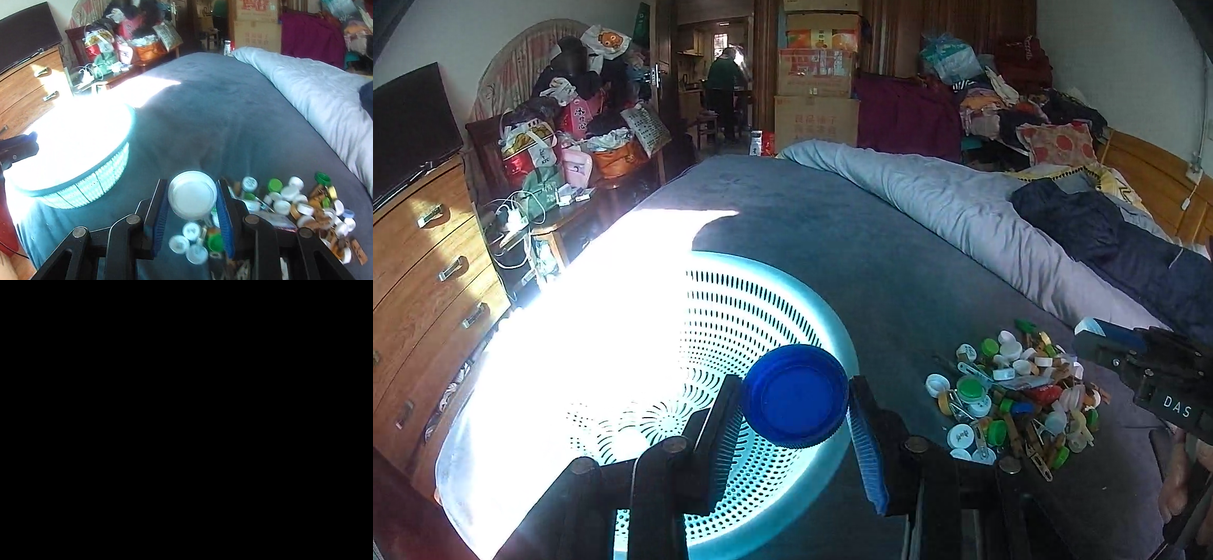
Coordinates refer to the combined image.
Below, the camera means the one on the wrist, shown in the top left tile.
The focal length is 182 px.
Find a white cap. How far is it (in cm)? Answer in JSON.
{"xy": [193, 199], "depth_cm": 11.0}
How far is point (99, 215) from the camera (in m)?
0.295
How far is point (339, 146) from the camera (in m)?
0.371
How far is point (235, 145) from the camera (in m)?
0.453
